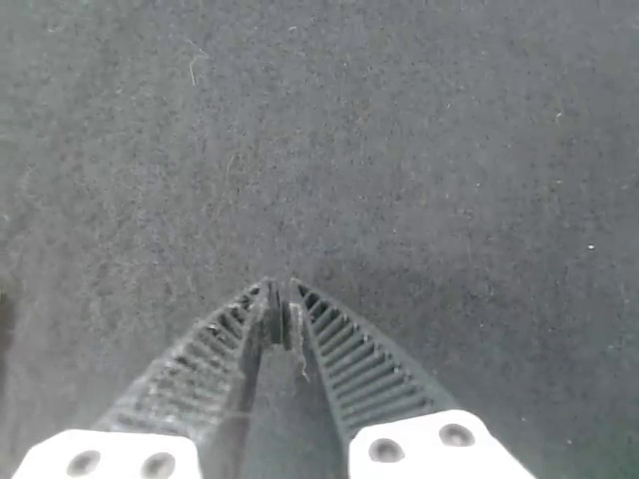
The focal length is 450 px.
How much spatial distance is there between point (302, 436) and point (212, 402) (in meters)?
0.06

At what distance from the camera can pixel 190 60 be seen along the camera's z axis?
15.7 cm

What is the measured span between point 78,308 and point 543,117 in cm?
16.6

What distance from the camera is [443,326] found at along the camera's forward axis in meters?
0.14

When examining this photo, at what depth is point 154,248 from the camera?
0.15 m

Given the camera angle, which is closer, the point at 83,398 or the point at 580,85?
the point at 83,398

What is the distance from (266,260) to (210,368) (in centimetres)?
5.7

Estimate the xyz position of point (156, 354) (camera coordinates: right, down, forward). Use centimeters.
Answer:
(-4.9, 3.8, 14.0)

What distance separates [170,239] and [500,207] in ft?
0.36

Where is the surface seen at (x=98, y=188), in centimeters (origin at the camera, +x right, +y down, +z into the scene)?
(-7.0, -1.5, 14.8)

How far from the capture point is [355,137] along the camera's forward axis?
154 mm

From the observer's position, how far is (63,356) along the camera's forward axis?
0.457 feet

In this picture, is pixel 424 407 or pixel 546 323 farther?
pixel 546 323

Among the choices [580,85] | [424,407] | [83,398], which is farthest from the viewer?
[580,85]

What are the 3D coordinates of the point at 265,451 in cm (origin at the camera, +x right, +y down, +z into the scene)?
(-1.5, 6.5, 13.6)

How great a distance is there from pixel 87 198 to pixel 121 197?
0.01 metres

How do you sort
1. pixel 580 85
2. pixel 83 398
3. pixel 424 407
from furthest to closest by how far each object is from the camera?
1. pixel 580 85
2. pixel 83 398
3. pixel 424 407

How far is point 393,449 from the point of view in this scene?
0.246 ft

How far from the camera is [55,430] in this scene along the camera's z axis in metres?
0.14

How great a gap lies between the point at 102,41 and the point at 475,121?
13.2 centimetres

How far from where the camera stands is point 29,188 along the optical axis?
14.8 centimetres

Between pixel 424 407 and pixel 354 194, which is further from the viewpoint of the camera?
pixel 354 194

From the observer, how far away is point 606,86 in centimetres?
16.1
